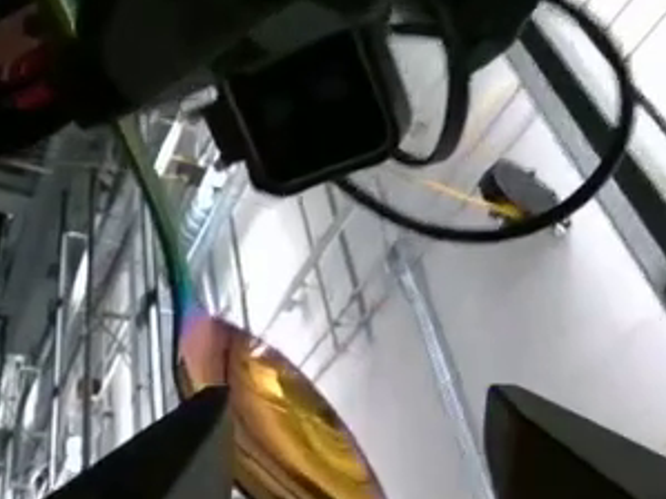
Tell me how far it is between the spot at (402, 263) and the spot at (660, 379). In m, please. Round it. Tell me briefly.
=> roughly 1.4m
What's the distance from my viewpoint to the spot at (364, 270)? In m, please. Round it. Tell me briefly.
=> The spot at (364, 270) sits about 3.6m away.
How far does the spot at (613, 373) lie from the point of view of this shot? In m, please. Round it. Tell me briefly.
=> Roughly 2.3m from the viewpoint.
Using depth, how far is the spot at (664, 292) from the spot at (364, 270)? In m, please. Round it. Tell me briefly.
=> Best guess: 2.2m.
